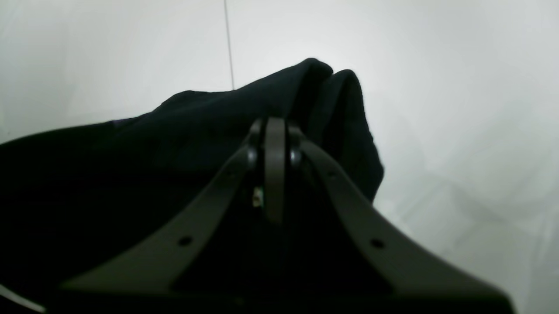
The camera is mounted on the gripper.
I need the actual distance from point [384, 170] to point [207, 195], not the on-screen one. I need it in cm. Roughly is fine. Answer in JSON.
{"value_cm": 17}
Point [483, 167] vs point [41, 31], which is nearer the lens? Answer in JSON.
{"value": "point [483, 167]"}
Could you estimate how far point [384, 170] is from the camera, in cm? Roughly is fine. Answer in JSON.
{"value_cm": 20}
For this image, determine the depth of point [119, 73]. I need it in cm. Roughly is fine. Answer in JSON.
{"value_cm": 26}
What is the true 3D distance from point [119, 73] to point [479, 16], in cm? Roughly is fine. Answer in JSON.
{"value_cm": 34}
